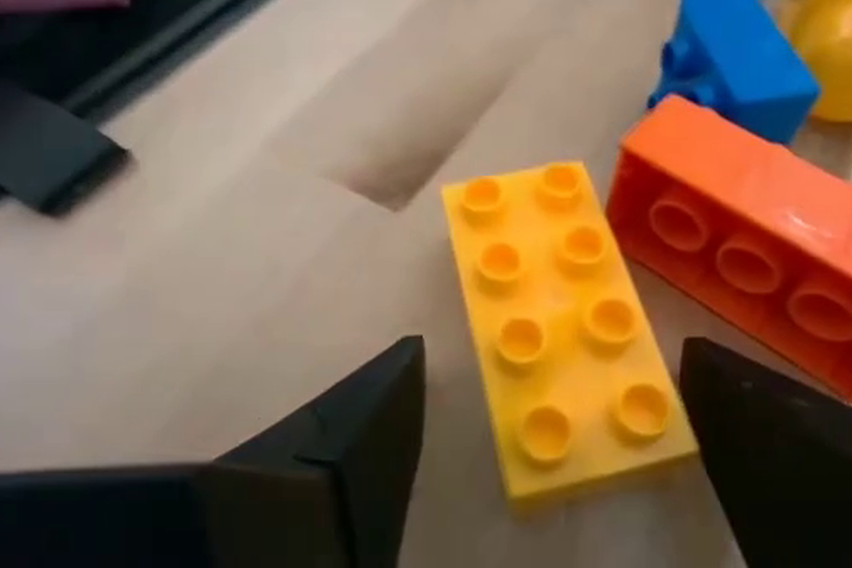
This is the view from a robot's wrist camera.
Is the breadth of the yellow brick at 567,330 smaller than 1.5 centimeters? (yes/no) No.
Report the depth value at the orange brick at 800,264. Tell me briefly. The range from the camera to the orange brick at 800,264 is 9.7 centimeters.
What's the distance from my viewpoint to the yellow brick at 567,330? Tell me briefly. Measured from the camera, the yellow brick at 567,330 is 10.0 centimeters away.
